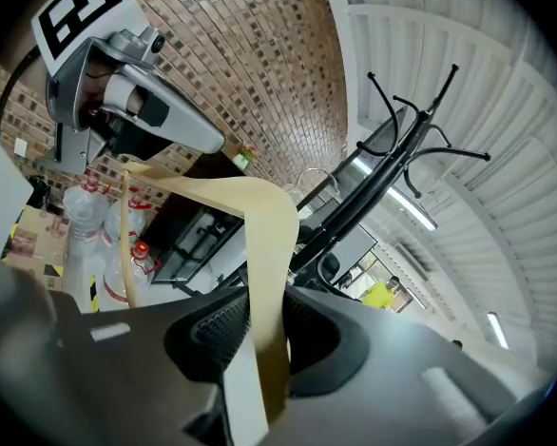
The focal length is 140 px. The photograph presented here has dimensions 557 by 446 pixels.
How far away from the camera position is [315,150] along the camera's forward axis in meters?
1.44

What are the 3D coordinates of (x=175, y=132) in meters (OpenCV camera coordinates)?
(-0.075, -0.066, 0.079)

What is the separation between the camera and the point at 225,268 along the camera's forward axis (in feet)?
4.42

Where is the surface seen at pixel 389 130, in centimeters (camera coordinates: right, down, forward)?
(34.6, -28.0, 33.4)

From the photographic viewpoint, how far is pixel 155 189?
2.381 feet

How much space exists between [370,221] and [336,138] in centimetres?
286.3

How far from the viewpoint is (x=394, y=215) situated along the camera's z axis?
2.34m

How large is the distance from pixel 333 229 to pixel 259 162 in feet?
3.39

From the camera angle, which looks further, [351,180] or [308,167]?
[308,167]

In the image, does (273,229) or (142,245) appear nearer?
(273,229)

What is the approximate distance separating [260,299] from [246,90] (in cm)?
101.4

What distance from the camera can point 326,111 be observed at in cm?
110.4

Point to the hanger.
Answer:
(262, 263)

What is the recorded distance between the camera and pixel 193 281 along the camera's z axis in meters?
1.08

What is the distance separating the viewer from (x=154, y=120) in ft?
0.20

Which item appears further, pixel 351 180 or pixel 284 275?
pixel 351 180

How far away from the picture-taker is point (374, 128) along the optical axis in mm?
1445

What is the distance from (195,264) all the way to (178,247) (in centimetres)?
27.2
